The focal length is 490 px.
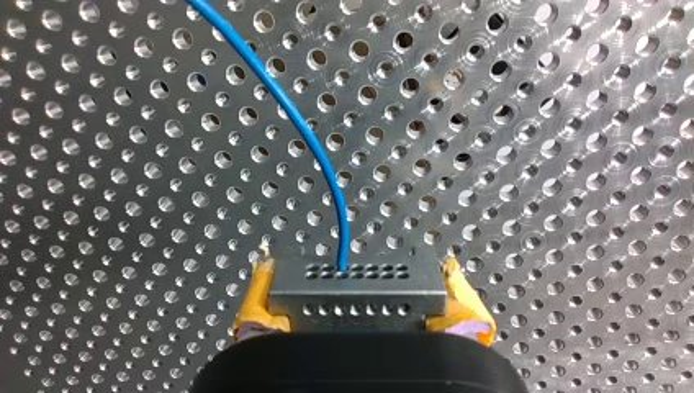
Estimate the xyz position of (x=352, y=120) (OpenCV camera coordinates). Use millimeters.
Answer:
(2, -44, 239)

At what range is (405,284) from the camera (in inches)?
4.58

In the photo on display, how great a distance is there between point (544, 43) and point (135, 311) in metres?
0.278

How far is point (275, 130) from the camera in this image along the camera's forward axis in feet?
0.814

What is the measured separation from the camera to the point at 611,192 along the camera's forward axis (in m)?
0.239

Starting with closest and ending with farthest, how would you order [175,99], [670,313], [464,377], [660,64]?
[464,377], [660,64], [175,99], [670,313]

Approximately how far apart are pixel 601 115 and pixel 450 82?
0.069m

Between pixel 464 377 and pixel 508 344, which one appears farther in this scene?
pixel 508 344

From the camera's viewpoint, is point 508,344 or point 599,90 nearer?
point 599,90

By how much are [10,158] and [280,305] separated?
23.8cm

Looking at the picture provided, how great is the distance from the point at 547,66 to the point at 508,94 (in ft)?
0.064

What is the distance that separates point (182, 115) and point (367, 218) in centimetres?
10.7

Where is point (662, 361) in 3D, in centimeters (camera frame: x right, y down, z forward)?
(17.7, 8.5, 28.0)

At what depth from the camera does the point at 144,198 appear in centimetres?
27.1

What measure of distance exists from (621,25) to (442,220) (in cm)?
11.6

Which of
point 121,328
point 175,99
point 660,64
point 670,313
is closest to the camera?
point 660,64

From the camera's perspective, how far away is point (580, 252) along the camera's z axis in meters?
0.255

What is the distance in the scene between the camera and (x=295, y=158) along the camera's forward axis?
25.0 cm

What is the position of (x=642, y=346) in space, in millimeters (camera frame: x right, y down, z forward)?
(164, 76, 276)

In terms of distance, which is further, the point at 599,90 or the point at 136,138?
the point at 136,138

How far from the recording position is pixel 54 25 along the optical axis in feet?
0.767

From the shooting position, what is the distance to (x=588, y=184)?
0.239 m

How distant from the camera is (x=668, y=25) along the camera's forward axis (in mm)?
204
